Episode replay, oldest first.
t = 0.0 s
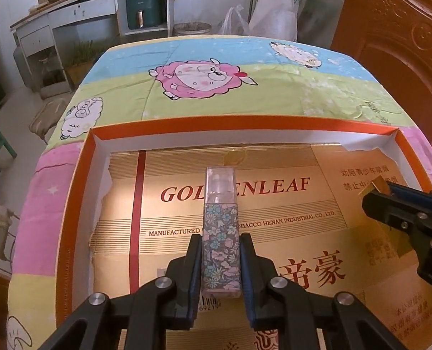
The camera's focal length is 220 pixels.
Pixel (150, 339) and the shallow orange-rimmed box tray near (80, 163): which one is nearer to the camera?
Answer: Pixel (150, 339) is closer.
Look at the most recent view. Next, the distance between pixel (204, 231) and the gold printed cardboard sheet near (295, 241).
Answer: Best guess: 2.5 inches.
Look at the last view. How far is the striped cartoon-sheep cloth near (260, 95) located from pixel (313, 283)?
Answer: It's about 7.9 inches.
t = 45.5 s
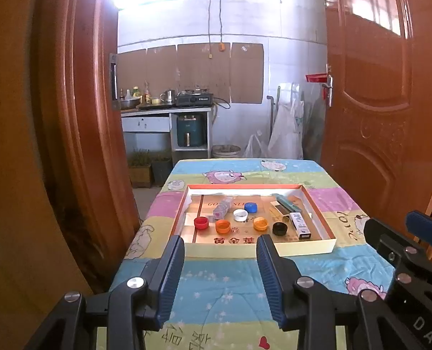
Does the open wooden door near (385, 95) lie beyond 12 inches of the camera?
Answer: yes
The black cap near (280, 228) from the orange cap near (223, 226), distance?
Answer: My estimate is 4.5 inches.
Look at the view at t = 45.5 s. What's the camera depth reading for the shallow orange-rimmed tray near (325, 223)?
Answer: 15.3 inches.
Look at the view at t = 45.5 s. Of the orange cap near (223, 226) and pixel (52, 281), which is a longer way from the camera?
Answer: That's the orange cap near (223, 226).
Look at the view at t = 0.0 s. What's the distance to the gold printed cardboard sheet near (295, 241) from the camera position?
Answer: It's 5.3 inches away.
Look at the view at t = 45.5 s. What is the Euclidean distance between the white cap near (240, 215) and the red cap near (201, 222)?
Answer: Just about 3.4 inches.
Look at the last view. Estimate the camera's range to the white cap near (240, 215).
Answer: Approximately 18.4 inches.
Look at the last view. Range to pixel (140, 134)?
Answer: It's about 84.2 inches away.
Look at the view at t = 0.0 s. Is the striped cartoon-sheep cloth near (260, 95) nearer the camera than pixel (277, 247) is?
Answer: no
